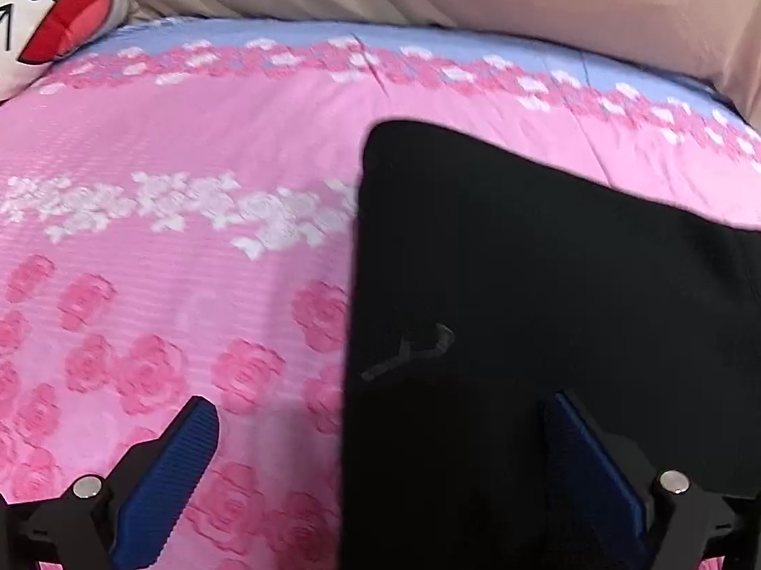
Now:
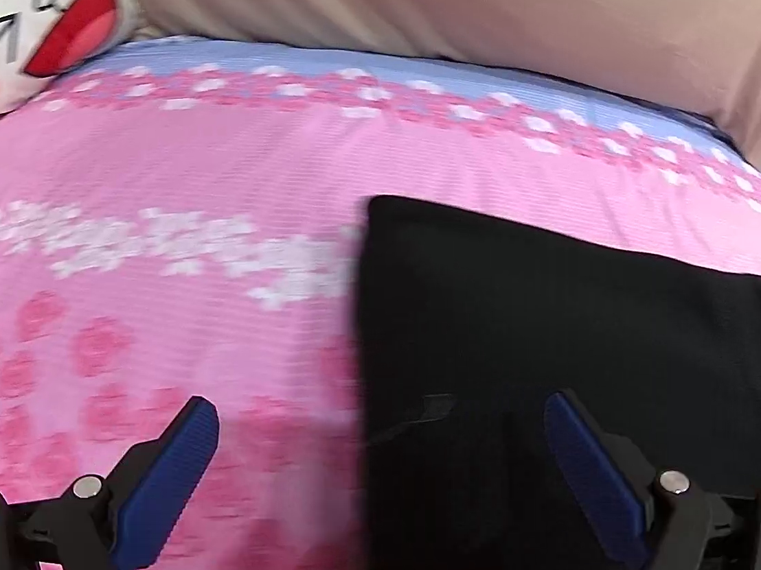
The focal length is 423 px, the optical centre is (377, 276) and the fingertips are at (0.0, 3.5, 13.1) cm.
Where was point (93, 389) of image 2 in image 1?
[77, 341]
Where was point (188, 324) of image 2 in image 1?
[170, 275]
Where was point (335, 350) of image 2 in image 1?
[313, 294]
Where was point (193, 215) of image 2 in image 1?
[180, 176]
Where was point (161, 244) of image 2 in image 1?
[148, 204]
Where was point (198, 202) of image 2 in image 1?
[186, 163]
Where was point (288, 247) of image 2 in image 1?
[272, 200]
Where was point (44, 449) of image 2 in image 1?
[29, 401]
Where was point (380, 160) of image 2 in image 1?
[366, 119]
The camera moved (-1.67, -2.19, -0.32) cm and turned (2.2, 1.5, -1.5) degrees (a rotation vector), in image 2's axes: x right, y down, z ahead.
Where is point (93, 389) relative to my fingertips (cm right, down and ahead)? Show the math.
Match in image 1: (77, 341)
Lens distortion: too large to triangulate
Depth ≈ 18.4 cm
Right of the camera ≈ -15.3 cm
Down from the camera ≈ 6.1 cm
Offset = (right, down, depth) − fingertips = (-15.3, 6.1, 18.4) − (0.0, 3.5, 13.1) = (-15.3, 2.6, 5.3) cm
Between the fingers? no
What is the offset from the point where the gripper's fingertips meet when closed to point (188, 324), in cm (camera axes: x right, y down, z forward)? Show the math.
Match in image 1: (170, 275)
Lens distortion: too large to triangulate
Depth ≈ 22.0 cm
Right of the camera ≈ -10.6 cm
Down from the camera ≈ 2.7 cm
Offset = (right, down, depth) − fingertips = (-10.6, 2.7, 22.0) − (0.0, 3.5, 13.1) = (-10.6, -0.8, 8.9) cm
Between the fingers? no
